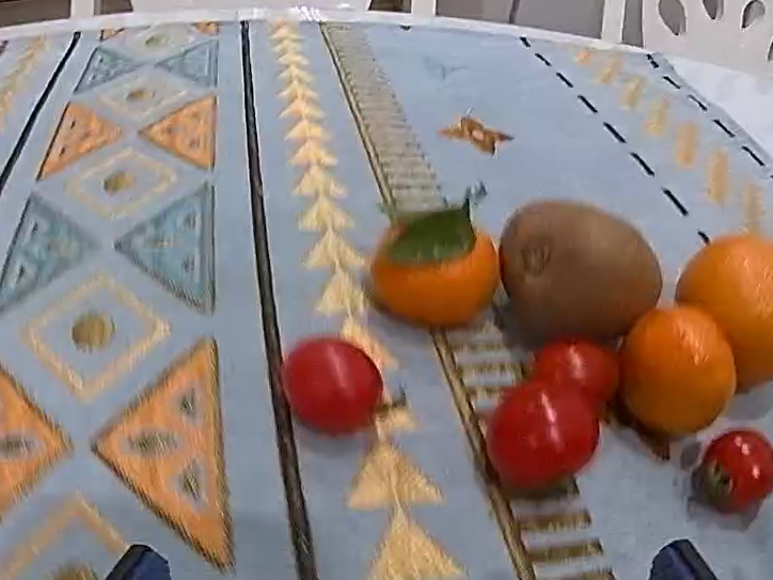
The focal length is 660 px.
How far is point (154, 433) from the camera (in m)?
0.20
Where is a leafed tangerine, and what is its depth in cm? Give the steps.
Location: (436, 273)
Opposite edges: (368, 294), (495, 246)
Apparent size = sqrt((495 - 368)**2 + (294 - 246)**2) = 136 px
Real size ~ 4.9 cm
Distance = focal length * real size / apparent size = 660 * 4.9 / 136 = 23.8 cm
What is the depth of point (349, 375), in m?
0.19
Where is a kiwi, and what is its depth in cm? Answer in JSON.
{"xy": [579, 267], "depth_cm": 21.4}
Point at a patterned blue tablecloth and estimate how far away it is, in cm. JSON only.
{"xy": [108, 290], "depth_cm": 23.5}
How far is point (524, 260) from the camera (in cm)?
22.8
